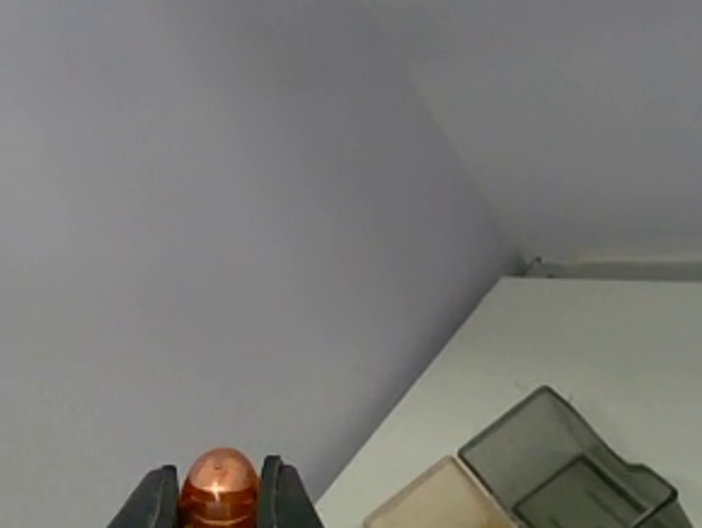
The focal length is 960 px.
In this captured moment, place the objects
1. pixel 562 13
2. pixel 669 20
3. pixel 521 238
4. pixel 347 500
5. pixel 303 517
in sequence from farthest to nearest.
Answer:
1. pixel 521 238
2. pixel 347 500
3. pixel 562 13
4. pixel 669 20
5. pixel 303 517

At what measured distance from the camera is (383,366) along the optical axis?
898 mm

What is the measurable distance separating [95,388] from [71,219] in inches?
5.25

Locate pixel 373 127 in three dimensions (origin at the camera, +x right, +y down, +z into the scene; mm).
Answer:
(19, -121, 886)

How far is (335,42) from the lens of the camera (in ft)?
2.826

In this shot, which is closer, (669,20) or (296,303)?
(669,20)

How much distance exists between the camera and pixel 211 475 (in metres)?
0.137

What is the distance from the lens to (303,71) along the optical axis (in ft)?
2.763

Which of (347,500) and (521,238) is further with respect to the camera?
(521,238)

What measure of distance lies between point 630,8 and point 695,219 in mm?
193

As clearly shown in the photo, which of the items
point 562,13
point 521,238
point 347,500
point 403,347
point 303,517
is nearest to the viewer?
point 303,517

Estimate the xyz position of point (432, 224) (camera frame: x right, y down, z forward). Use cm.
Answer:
(7.5, -3.6, 92.7)

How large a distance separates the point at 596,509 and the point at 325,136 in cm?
39.6

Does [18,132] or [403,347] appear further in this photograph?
[403,347]

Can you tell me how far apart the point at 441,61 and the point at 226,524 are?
763 millimetres

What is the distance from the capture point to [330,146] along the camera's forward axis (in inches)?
33.86

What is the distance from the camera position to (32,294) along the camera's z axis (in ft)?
2.318

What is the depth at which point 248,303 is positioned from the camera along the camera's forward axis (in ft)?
2.672

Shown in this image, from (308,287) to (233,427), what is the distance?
0.141 m

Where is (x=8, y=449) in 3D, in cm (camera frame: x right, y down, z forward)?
(-26.0, 14.0, 69.5)

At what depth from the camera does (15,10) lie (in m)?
0.700

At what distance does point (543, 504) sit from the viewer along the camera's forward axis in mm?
671

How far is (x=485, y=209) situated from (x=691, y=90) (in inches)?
11.08
